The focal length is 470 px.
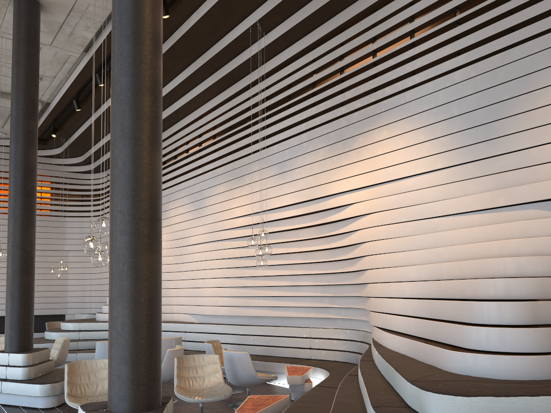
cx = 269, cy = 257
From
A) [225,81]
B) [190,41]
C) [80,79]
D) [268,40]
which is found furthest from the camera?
[80,79]

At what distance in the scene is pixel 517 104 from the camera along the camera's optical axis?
4.67 meters

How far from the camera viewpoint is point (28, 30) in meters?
7.11

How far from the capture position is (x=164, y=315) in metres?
10.4

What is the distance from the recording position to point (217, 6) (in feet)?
23.1

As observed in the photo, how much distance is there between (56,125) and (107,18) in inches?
227

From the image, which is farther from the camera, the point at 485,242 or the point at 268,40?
the point at 268,40

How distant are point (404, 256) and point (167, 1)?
17.9 ft

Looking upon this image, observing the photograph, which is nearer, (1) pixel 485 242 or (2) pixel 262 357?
(1) pixel 485 242

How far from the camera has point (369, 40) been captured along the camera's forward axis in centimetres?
636

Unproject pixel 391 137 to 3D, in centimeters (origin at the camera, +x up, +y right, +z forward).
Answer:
(150, 151, 592)

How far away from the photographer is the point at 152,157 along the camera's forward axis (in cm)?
345

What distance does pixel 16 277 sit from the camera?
6823mm

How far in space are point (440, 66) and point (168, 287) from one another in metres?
7.16

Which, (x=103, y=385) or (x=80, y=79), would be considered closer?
(x=103, y=385)

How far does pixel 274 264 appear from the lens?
26.7 ft

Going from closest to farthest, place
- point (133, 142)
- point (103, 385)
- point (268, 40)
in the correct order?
point (133, 142), point (103, 385), point (268, 40)

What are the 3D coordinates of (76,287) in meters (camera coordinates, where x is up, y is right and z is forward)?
(-0.94, -6.01, 14.75)

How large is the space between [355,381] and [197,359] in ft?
6.48

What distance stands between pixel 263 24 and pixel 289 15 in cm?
45

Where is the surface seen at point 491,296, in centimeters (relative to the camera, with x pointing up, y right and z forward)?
(-31, 181, 387)

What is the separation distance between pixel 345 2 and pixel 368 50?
76 centimetres

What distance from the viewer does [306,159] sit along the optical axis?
23.4 ft
